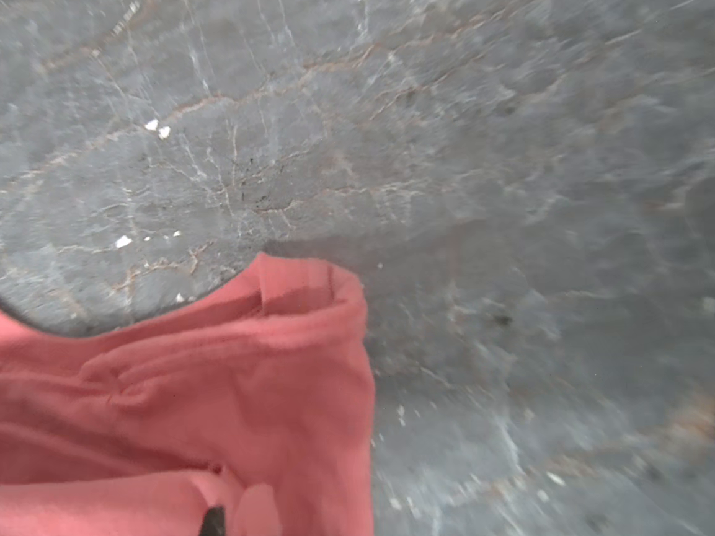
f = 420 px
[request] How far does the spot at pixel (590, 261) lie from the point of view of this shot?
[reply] 187 millimetres
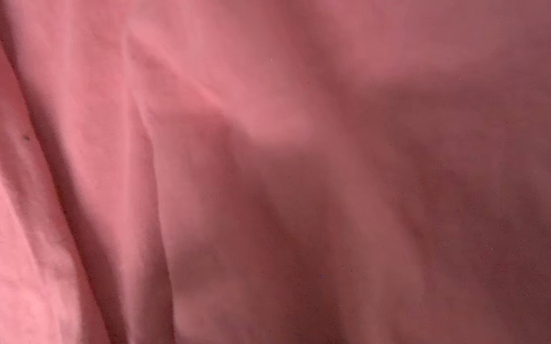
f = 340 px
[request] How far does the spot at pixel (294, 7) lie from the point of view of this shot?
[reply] 91 millimetres
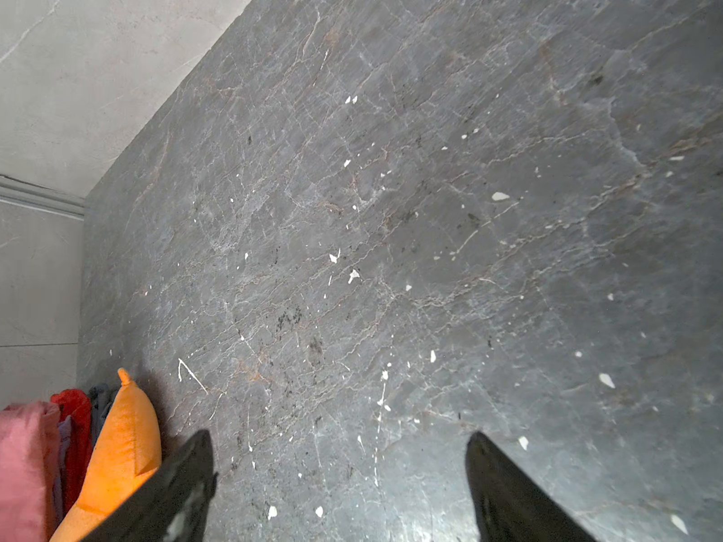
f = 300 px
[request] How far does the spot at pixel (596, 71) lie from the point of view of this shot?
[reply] 175 millimetres
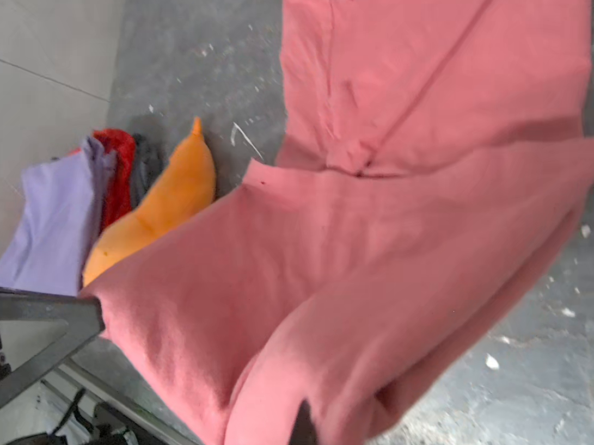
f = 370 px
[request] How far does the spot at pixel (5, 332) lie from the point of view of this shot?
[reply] 198 millimetres
